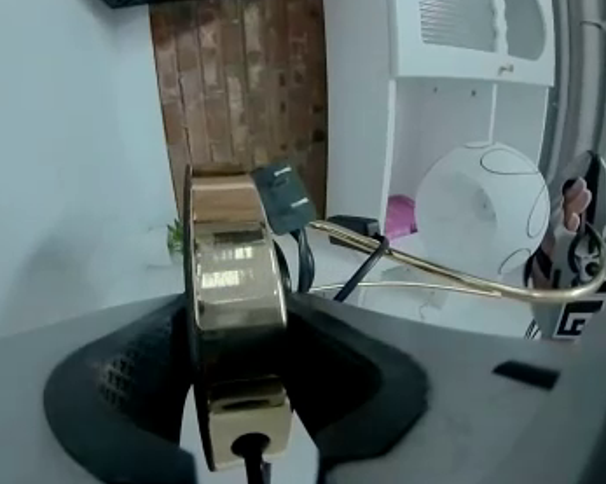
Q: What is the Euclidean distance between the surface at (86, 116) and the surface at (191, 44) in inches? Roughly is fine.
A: about 15 in
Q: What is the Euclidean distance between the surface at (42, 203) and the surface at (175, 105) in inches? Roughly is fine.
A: about 19 in
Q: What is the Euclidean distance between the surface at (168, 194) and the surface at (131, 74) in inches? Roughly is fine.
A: about 12 in
